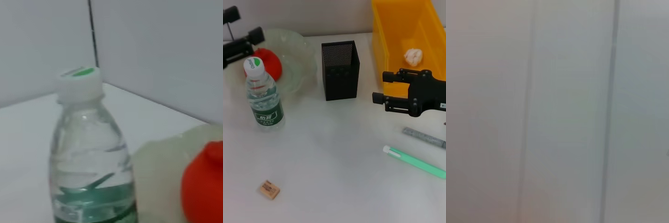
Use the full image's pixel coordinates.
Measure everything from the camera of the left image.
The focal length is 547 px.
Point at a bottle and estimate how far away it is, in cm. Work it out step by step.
Pixel: (93, 178)
Opposite edges: (49, 166), (128, 157)
Size in pixels = √((128 - 49)² + (166 - 157)²) = 80 px
True size ≈ 5.4 cm
Distance from the camera = focal length · true size / size in pixels = 547 · 5.4 / 80 = 36.9 cm
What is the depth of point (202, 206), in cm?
45.7
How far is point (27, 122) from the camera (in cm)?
80.8
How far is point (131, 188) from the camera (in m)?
0.378
